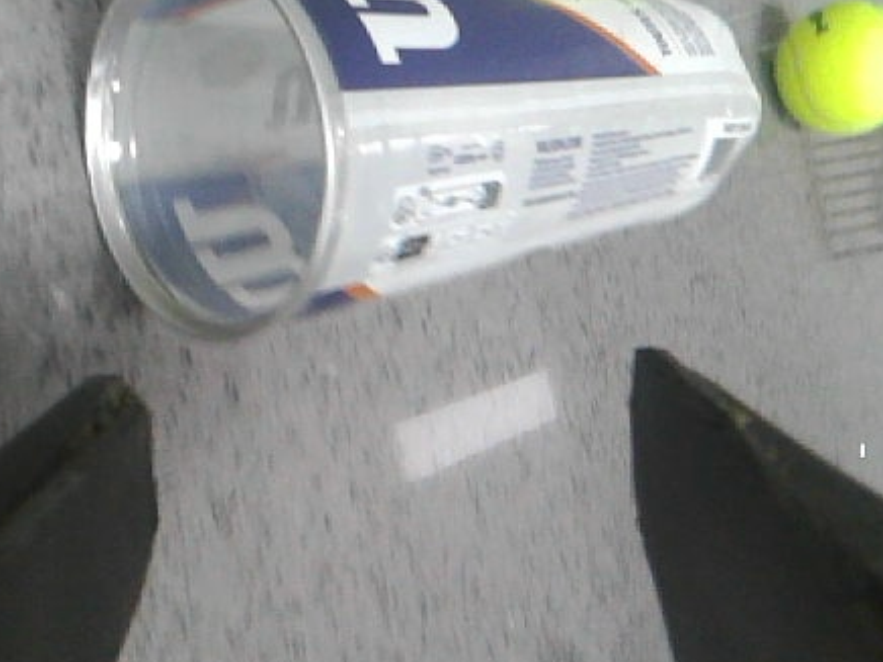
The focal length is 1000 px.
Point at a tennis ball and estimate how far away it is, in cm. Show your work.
Position in the image: (849, 57)
Endpoints: (819, 10), (877, 126)
Span in pixels = √((877 - 819)² + (126 - 10)²) = 130 px
Actual span ≈ 6.2 cm
Distance = focal length · actual span / span in pixels = 1000 · 6.2 / 130 = 47.7 cm
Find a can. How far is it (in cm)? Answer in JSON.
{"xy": [517, 88], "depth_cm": 21.1}
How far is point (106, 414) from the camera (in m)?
0.108
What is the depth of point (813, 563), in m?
0.082
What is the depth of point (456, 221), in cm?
20.6
